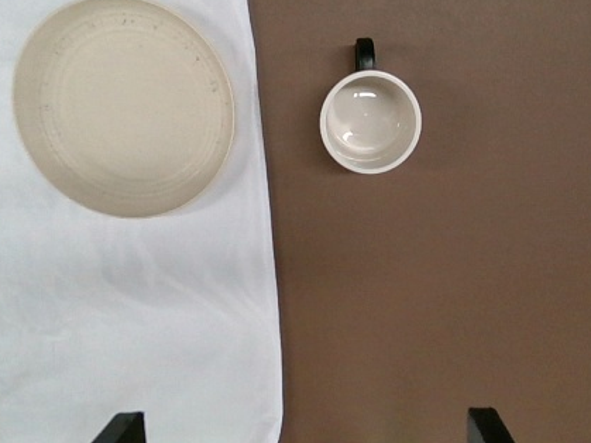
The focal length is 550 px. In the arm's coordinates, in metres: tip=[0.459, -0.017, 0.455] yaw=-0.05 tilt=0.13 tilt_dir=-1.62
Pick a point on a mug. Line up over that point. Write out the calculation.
Mug: at (370, 112)
Spot straight below the gripper: (329, 173)
Error right in the picture ~ 0.044 m
Error up in the picture ~ 0.067 m
Picture right, in the arm's axes = (cos(yaw), sin(yaw)) = (cos(-0.05), sin(-0.05)) = (0.999, -0.050)
Picture up, in the arm's axes = (-sin(yaw), cos(yaw)) = (0.050, 0.999)
Move = error right * picture right + error up * picture up = 0.044 * (0.999, -0.050) + 0.067 * (0.050, 0.999) = (0.047, 0.065) m
New position = tip + move = (0.459, -0.017) + (0.047, 0.065) = (0.506, 0.048) m
Distance to move = sqrt(0.047**2 + 0.065**2) = 0.080 m
Lined up before the move (within 0.02 m)? 0.080 >= 0.02, so no
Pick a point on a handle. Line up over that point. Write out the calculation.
Handle: at (363, 45)
Spot straight below the gripper: (329, 173)
Error right in the picture ~ 0.034 m
Error up in the picture ~ 0.133 m
Picture right, in the arm's axes = (cos(yaw), sin(yaw)) = (cos(-0.05), sin(-0.05)) = (0.999, -0.050)
Picture up, in the arm's axes = (-sin(yaw), cos(yaw)) = (0.050, 0.999)
Move = error right * picture right + error up * picture up = 0.034 * (0.999, -0.050) + 0.133 * (0.050, 0.999) = (0.041, 0.131) m
New position = tip + move = (0.459, -0.017) + (0.041, 0.131) = (0.500, 0.114) m
Distance to move = sqrt(0.041**2 + 0.131**2) = 0.137 m
Lined up before the move (within 0.02 m)? 0.137 >= 0.02, so no
